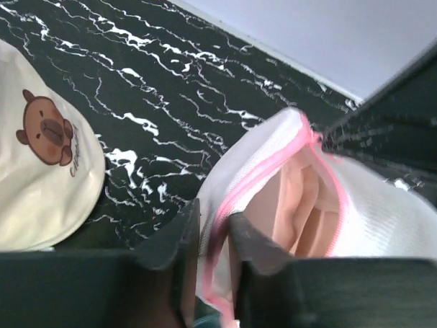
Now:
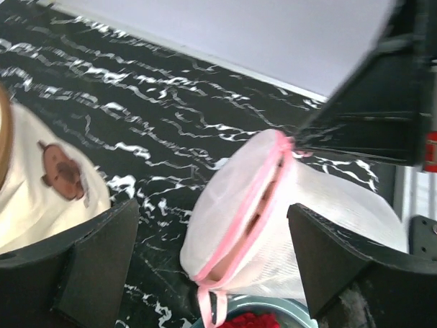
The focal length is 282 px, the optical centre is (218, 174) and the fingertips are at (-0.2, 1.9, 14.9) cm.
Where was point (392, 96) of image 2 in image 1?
out of view
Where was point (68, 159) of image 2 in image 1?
[61, 118]
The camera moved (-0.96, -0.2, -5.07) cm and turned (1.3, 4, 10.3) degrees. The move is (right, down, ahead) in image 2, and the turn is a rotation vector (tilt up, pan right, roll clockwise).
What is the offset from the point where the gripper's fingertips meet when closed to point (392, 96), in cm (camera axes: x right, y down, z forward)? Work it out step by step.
Same point in image 1: out of view, so can't triangulate
Estimated depth ≈ 15.1 cm
Right of the camera ≈ 9.5 cm
Down from the camera ≈ -4.2 cm
From the fingertips = (right, down, depth) - fingertips = (9.5, -4.2, 15.1) - (-0.2, 1.9, 14.9) = (9.7, -6.1, 0.2) cm
Would closing now pinch that exact spot? no
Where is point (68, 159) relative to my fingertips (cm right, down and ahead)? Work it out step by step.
Same point in image 1: (61, 118)
Lens distortion: small
With the camera's turn undone = (61, 118) rotated by (-1.3, -4, -10.3) degrees = (27, 154)
Parallax in x = 27 - 68 = -41 px
Pixels from centre = 27 - 218 = -191 px
Depth = (focal length × move right - pixels from centre × move ahead) / parallax = (282 × (-0.96) - (-191) × (-5.07)) / (-41) = (-270.72 - 968.37) / (-41) = -1239.09 / (-41) = 30.2 cm
Right of the camera = (x - centre x) × depth / focal length = (68 - 218) × 30.2 / 282 = -16.1 cm
Down from the camera = (y - centre y) × depth / focal length = (159 - 174) × 30.2 / 282 = -1.6 cm
From the fingertips = (right, down, depth) - fingertips = (-16.1, -1.6, 30.2) - (-0.2, 1.9, 14.9) = (-15.9, -3.5, 15.3) cm
Would closing now pinch that exact spot? no
